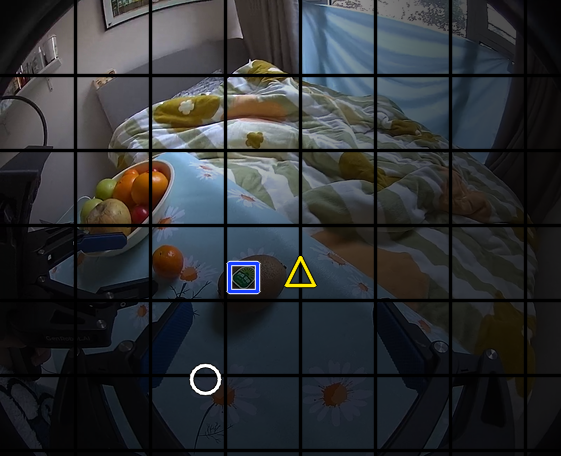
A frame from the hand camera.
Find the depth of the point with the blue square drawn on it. Approximately 18 cm.
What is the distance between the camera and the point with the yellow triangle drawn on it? Approximately 22 cm.
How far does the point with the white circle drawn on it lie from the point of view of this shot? Approximately 16 cm.
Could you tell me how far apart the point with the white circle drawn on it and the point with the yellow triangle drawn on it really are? Approximately 14 cm.
